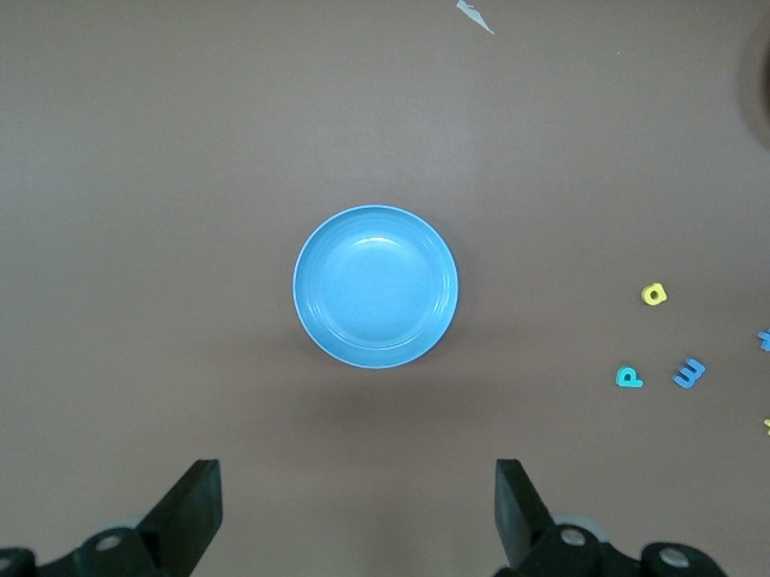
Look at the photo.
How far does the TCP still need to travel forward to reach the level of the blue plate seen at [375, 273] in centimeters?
41.4 centimeters
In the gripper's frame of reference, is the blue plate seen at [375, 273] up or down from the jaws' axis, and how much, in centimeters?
5.1 centimeters up
